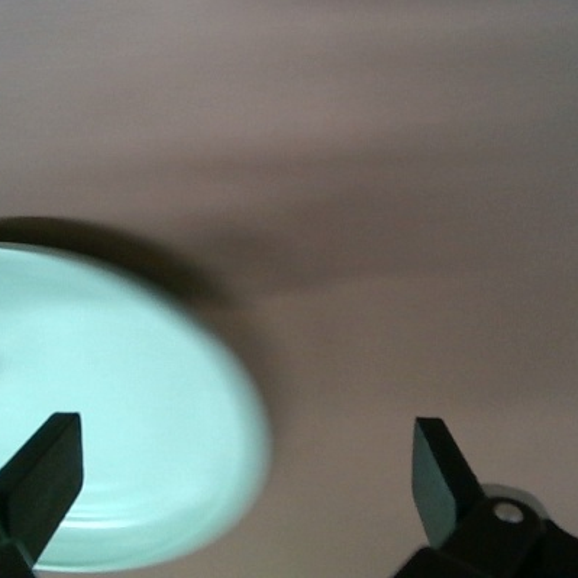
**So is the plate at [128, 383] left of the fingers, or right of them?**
left

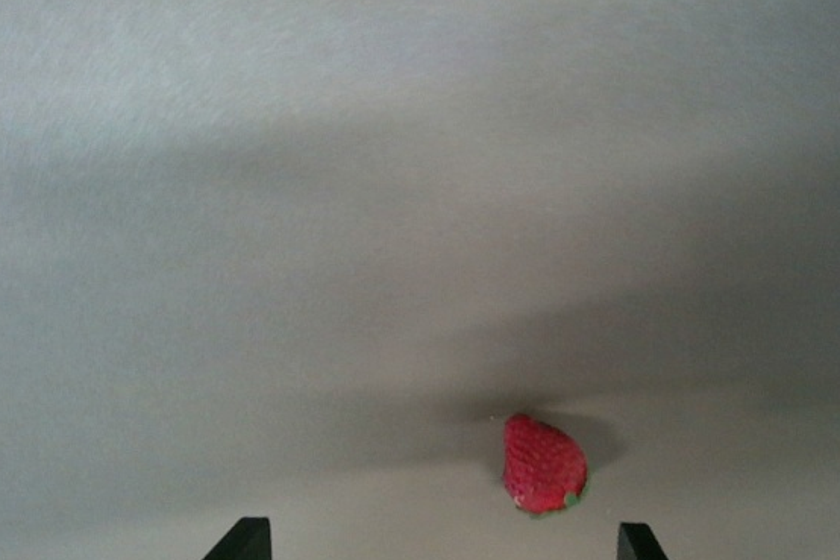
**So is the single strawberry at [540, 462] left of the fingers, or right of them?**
right

